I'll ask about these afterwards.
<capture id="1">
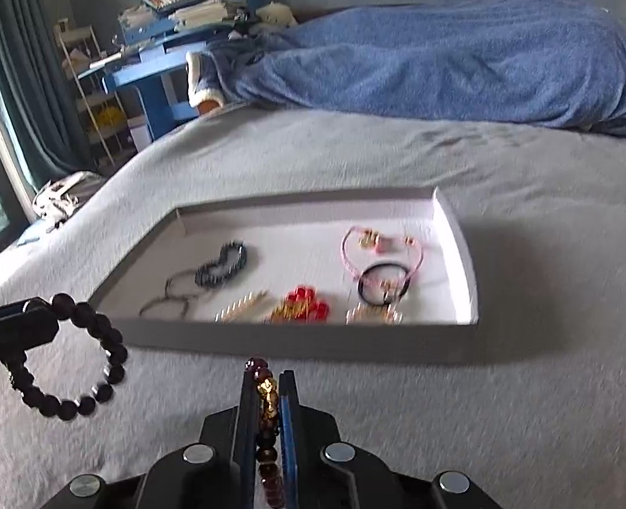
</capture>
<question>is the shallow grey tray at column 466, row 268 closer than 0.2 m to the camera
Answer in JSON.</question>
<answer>{"answer": false}</answer>
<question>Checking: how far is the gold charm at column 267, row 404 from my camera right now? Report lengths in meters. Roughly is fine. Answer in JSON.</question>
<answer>{"answer_m": 0.11}</answer>
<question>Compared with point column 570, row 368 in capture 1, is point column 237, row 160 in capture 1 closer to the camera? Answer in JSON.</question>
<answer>{"answer": false}</answer>
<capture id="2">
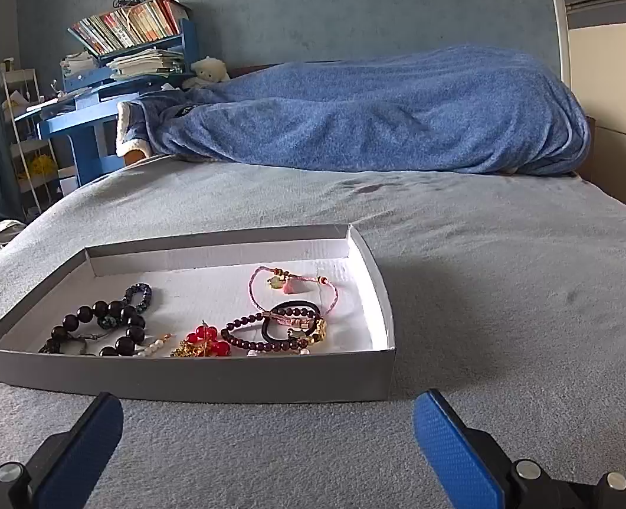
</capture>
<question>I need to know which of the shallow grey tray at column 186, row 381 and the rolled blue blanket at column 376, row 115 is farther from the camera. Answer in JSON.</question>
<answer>{"answer": "rolled blue blanket"}</answer>
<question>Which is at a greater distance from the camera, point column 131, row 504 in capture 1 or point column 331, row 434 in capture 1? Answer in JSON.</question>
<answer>{"answer": "point column 331, row 434 in capture 1"}</answer>
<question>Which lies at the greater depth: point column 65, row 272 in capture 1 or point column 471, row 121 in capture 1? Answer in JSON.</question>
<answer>{"answer": "point column 471, row 121 in capture 1"}</answer>
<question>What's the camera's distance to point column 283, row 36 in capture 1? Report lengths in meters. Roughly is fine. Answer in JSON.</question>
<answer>{"answer_m": 1.18}</answer>
